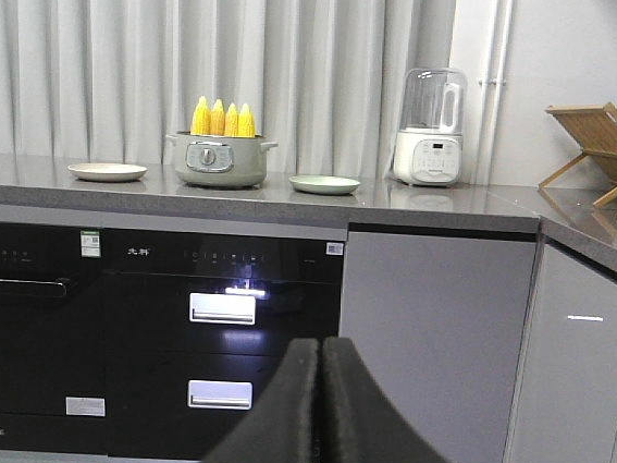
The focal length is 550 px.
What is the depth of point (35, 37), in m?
1.800
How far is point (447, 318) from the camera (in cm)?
136.9
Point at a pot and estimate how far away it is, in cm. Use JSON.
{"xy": [218, 161], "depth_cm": 136.2}
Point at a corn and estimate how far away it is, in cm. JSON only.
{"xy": [200, 116], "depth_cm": 148.4}
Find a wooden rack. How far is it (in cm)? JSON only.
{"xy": [604, 135], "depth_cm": 155.8}
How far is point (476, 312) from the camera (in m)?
1.364
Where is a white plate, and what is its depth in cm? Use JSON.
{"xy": [324, 184], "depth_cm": 141.7}
